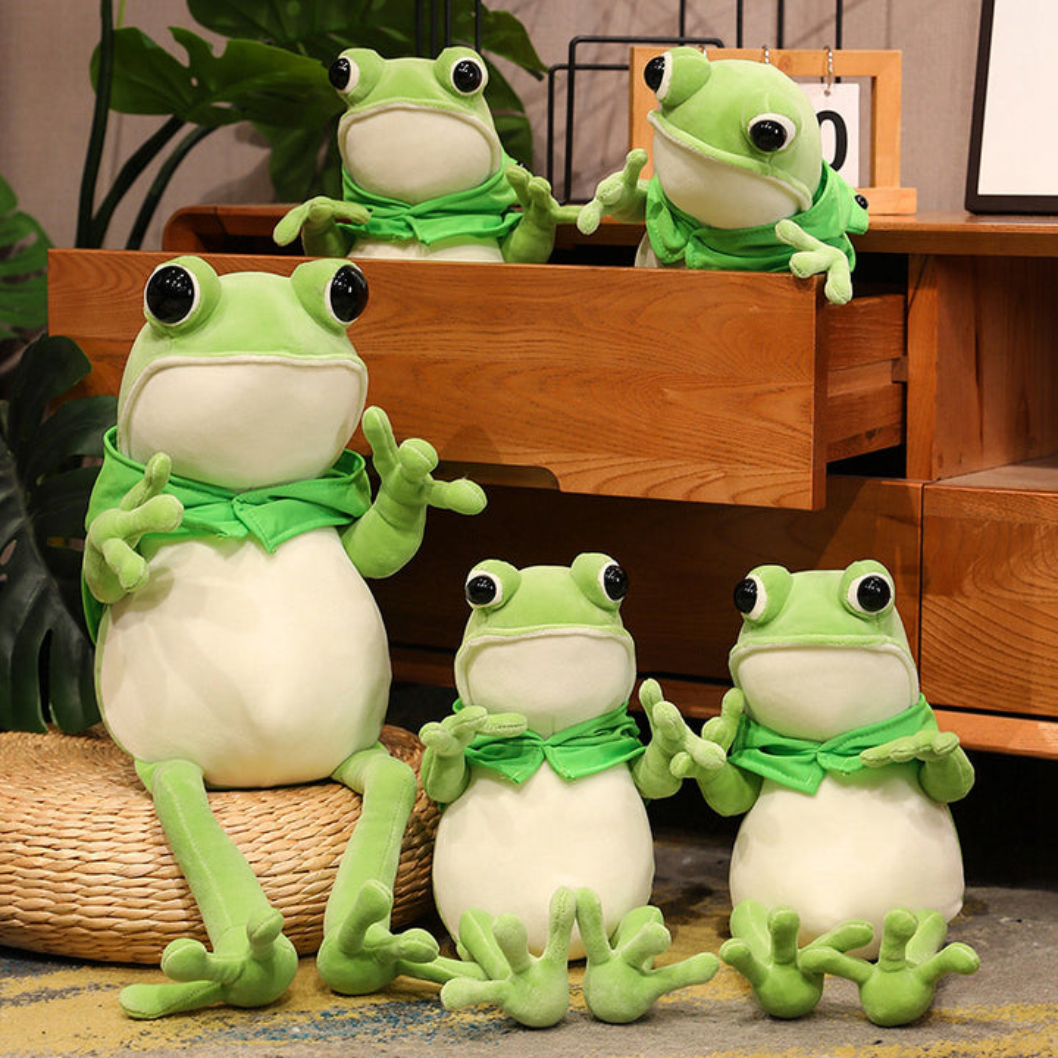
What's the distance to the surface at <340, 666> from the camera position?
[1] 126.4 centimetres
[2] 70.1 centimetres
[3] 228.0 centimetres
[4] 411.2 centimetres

3

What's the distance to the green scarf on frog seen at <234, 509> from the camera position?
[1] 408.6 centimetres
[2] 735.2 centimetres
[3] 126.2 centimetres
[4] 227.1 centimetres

4

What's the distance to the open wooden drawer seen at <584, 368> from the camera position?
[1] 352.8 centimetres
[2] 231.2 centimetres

2

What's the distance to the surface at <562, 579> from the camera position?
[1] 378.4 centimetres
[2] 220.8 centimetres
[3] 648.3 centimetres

2

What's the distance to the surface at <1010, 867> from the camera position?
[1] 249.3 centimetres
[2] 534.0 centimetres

1

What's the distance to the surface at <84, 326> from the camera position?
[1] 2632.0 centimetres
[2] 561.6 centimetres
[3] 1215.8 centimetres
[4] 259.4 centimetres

4

